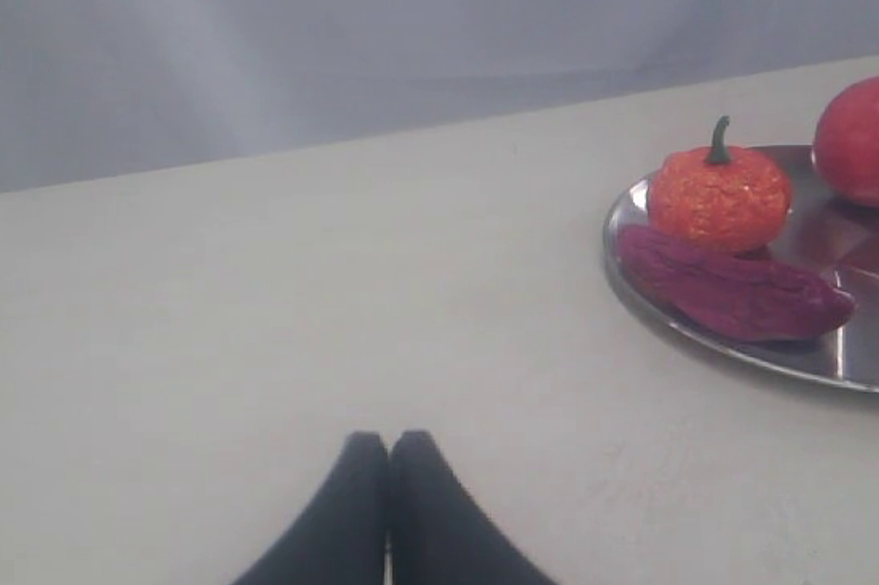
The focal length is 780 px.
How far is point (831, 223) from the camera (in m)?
0.477
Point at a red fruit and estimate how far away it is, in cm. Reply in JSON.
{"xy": [860, 147], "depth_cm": 45.3}
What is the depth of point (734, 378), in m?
0.375
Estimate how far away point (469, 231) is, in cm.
52.3
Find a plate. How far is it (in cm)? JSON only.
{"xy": [852, 246], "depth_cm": 45.6}
